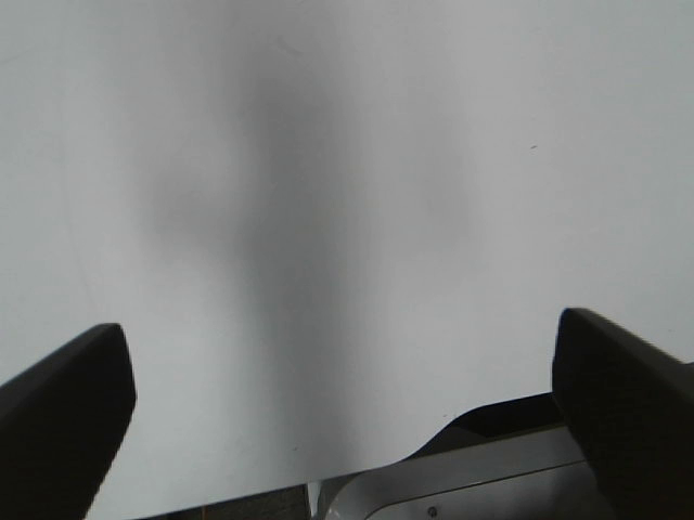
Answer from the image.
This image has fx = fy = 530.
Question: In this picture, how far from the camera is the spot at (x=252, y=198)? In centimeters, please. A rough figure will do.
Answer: 27 cm.

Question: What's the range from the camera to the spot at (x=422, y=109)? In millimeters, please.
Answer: 278 mm.

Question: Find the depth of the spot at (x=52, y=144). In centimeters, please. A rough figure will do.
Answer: 25 cm.

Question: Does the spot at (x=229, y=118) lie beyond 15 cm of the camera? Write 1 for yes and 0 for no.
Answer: 1

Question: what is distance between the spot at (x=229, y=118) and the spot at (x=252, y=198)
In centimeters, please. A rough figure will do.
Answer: 4 cm.

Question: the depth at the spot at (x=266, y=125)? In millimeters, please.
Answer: 265 mm.

